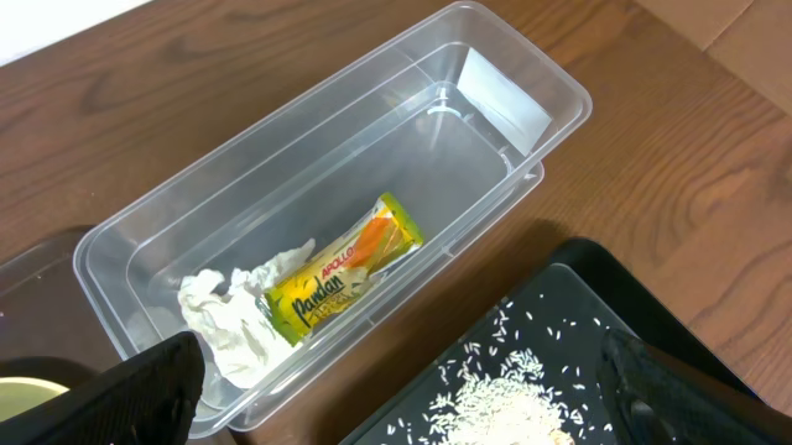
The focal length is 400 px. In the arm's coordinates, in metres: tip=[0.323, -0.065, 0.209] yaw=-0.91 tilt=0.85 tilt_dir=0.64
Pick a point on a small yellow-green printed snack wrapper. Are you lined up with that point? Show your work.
Small yellow-green printed snack wrapper: at (331, 282)
Spot straight below the gripper: (384, 391)
Offset right in the image ≈ -0.042 m
Offset up in the image ≈ 0.075 m
Image right, in the arm's axes = (cos(yaw), sin(yaw)) = (cos(-0.91), sin(-0.91)) = (0.614, -0.790)
Image up, in the arm's axes = (-sin(yaw), cos(yaw)) = (0.790, 0.614)
Move = offset right × image right + offset up × image up = -0.042 × (0.614, -0.790) + 0.075 × (0.790, 0.614) = (0.033, 0.079) m
Goal = tip + move = (0.323, -0.065) + (0.033, 0.079) = (0.356, 0.014) m
Distance to move = √(0.033² + 0.079²) = 0.086 m
Lined up (within 0.02 m)? 0.086 ≥ 0.02, so no
